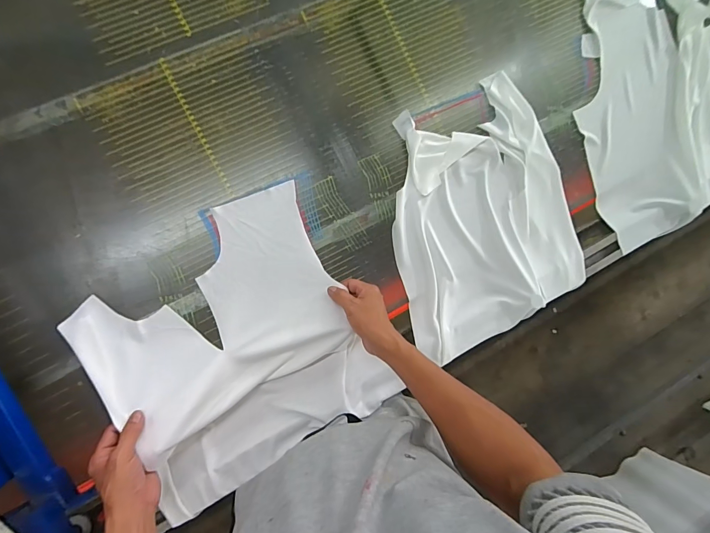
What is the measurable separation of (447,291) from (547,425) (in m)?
1.242

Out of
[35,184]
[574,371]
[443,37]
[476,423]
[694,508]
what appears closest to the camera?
[476,423]

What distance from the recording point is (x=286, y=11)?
63.0 cm

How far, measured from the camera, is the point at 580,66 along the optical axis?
737 mm

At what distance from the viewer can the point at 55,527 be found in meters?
0.484

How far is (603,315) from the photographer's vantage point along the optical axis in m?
1.628

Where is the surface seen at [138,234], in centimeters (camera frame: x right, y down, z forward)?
(-34.4, -5.1, 58.6)

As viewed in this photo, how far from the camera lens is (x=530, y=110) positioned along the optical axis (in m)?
0.700

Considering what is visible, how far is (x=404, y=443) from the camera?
1.509ft

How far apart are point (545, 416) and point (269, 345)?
4.688 ft

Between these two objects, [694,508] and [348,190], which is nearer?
[348,190]

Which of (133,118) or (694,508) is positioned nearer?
(133,118)

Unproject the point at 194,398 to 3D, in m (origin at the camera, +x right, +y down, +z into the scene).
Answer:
(-0.240, 0.197, 0.550)

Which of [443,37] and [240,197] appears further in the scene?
[443,37]

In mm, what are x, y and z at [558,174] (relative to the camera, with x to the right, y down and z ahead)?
(390, -177, 708)

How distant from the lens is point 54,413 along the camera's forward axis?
56.1cm

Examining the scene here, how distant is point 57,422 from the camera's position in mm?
562

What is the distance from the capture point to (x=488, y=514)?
0.275m

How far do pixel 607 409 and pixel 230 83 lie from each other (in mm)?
1847

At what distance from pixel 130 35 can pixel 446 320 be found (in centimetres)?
70.1

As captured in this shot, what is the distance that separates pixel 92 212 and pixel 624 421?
1.968m

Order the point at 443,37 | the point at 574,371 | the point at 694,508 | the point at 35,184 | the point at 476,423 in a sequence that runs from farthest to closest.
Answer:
the point at 574,371
the point at 694,508
the point at 443,37
the point at 35,184
the point at 476,423

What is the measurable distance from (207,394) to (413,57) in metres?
0.670
